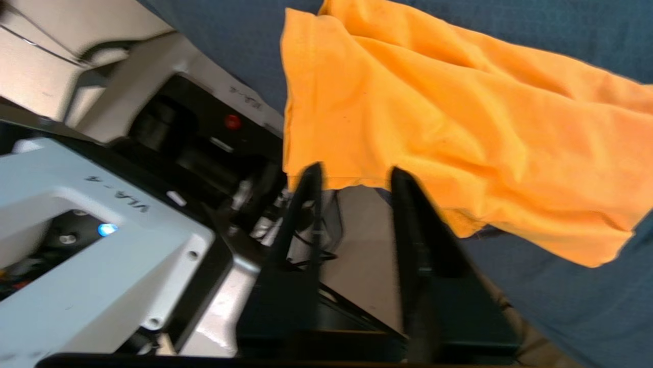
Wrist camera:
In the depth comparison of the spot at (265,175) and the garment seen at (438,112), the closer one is the garment seen at (438,112).
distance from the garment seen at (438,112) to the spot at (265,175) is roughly 48.8 cm
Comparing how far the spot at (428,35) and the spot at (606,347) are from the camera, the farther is the spot at (606,347).
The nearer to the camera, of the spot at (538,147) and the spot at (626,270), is the spot at (538,147).
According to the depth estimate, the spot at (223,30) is 28.4 cm from the camera.
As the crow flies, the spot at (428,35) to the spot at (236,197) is 56.5 cm.
